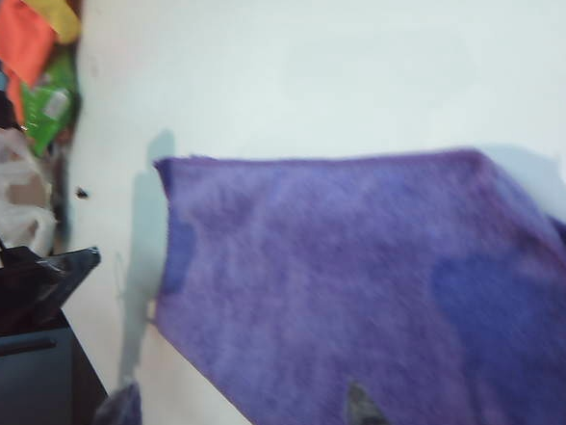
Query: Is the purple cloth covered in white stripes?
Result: No, the purple cloth has no stripes and is plain apart from darker patches.
Query: What's the depth of the spot at [272, 282] in this frame? Answer in a sentence.
Result: I'd say 0.250 metres.
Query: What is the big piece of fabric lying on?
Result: It is lying on a white surface.
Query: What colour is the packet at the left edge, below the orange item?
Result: Green
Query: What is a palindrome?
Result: A palindrome is a word or phrase that reads the same forwards and backwards.
